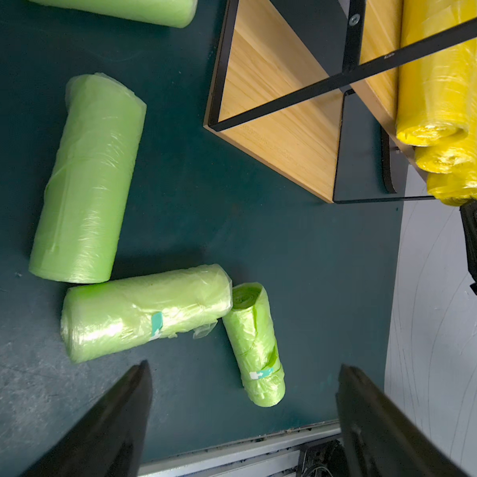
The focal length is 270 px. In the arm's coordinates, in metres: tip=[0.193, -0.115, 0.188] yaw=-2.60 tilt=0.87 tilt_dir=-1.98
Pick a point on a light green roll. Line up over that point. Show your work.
Light green roll: pixel (121, 313)
Where the gripper would land: (113, 303)
Error right in the picture ≈ 0.005 m
Error up in the picture ≈ -0.008 m
Picture right, in the arm's axes = (cos(yaw), sin(yaw)) = (cos(-2.60), sin(-2.60)) = (-0.857, -0.516)
Picture up, in the arm's axes = (-sin(yaw), cos(yaw)) = (0.516, -0.857)
Move = error right × picture right + error up × picture up = 0.005 × (-0.857, -0.516) + (-0.008) × (0.516, -0.857) = (-0.008, 0.004) m
Target = tip + move = (0.193, -0.115) + (-0.008, 0.004) = (0.185, -0.111) m
Length of the move = √((-0.008)² + 0.004²) = 0.009 m
Already lined up (within 0.02 m)? 0.009 < 0.02, so yes
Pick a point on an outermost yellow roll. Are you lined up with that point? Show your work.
Outermost yellow roll: pixel (437, 80)
Where the gripper would land: (113, 303)
Error right in the picture ≈ 0.165 m
Error up in the picture ≈ 0.149 m
Picture right, in the arm's axes = (cos(yaw), sin(yaw)) = (cos(-2.60), sin(-2.60)) = (-0.857, -0.516)
Picture up, in the arm's axes = (-sin(yaw), cos(yaw)) = (0.516, -0.857)
Move = error right × picture right + error up × picture up = 0.165 × (-0.857, -0.516) + 0.149 × (0.516, -0.857) = (-0.065, -0.213) m
Target = tip + move = (0.193, -0.115) + (-0.065, -0.213) = (0.128, -0.328) m
Length of the move = √((-0.065)² + (-0.213)²) = 0.223 m
Lined up (within 0.02 m)? 0.223 ≥ 0.02, so no
